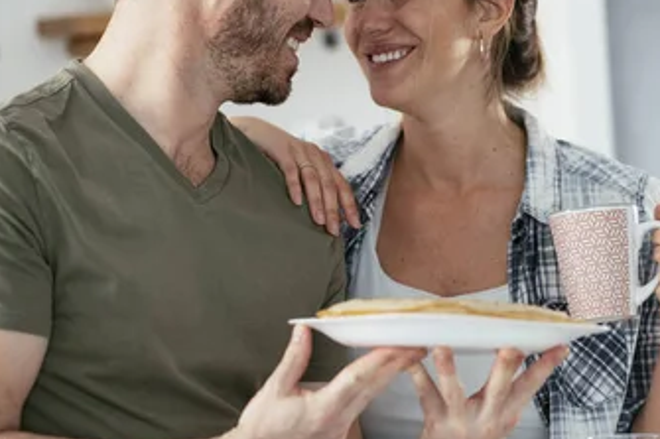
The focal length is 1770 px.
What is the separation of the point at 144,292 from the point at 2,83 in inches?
67.6

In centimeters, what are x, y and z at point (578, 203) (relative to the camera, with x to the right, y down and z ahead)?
(31, -2, 223)

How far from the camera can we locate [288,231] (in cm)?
202

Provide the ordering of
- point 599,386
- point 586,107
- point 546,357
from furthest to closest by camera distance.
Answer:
point 586,107 > point 599,386 > point 546,357

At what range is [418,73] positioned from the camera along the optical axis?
89.5 inches

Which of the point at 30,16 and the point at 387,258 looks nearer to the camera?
the point at 387,258

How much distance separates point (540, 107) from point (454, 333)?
2.07 metres

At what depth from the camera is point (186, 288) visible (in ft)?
6.18

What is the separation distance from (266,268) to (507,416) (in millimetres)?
388

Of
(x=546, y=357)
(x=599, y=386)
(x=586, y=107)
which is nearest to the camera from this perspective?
(x=546, y=357)

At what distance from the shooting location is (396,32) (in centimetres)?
227

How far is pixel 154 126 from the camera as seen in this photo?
194 cm

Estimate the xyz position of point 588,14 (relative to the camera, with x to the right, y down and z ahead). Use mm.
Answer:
(497, -395, 3389)

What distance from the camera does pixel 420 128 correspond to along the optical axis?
2337 millimetres

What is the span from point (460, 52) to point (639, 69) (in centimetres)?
117

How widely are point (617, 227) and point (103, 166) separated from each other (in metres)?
0.54

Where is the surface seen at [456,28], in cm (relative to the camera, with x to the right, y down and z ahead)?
(17, -25, 233)

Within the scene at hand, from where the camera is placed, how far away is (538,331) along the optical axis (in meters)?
1.60

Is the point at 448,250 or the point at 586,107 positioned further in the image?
the point at 586,107

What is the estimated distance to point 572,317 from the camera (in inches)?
69.5

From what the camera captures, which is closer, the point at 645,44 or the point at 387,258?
the point at 387,258

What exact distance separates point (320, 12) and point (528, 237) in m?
0.42

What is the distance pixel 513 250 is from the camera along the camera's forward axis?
2202 millimetres
